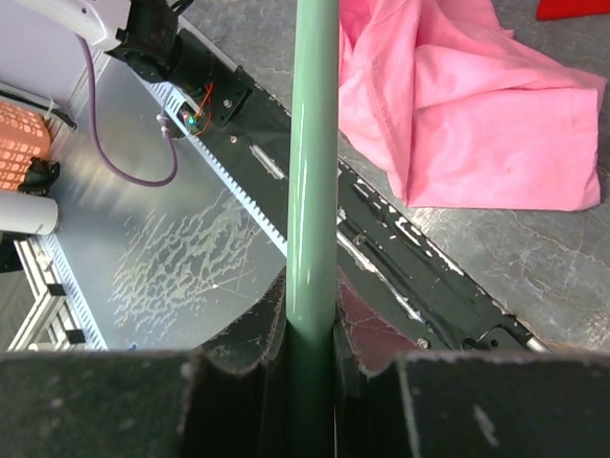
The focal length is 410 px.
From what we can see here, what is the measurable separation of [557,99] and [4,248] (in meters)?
1.645

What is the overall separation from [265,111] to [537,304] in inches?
15.01

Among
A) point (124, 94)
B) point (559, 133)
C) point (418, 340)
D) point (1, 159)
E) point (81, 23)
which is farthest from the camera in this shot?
point (1, 159)

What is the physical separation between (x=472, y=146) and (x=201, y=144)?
0.385 meters

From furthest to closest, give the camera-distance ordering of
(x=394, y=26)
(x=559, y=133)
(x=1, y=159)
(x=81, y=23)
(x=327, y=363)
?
(x=1, y=159) → (x=81, y=23) → (x=394, y=26) → (x=559, y=133) → (x=327, y=363)

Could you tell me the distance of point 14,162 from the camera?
0.790 metres

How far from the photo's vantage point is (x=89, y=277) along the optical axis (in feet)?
2.302

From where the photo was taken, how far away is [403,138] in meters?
0.365

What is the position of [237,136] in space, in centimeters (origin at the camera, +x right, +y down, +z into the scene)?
(-9.0, -12.4, 55.1)

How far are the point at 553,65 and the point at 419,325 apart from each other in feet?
0.828

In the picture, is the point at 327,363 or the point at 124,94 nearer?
the point at 327,363

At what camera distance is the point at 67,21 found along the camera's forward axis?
0.438 metres

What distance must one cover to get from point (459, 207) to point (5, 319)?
3.105 meters

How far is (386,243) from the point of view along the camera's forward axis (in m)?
0.418

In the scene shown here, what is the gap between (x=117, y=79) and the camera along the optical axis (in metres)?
0.735

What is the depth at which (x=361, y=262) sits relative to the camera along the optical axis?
42.9cm

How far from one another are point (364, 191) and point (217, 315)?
248 millimetres

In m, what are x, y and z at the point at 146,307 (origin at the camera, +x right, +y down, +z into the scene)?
(-0.235, 0.117, 0.608)

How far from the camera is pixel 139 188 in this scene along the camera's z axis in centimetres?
65.7

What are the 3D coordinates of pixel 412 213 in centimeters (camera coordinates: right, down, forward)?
(10.8, -1.5, 40.8)

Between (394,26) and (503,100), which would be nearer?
(503,100)

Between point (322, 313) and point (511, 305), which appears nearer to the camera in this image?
point (322, 313)

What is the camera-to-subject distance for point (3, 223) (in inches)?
28.10
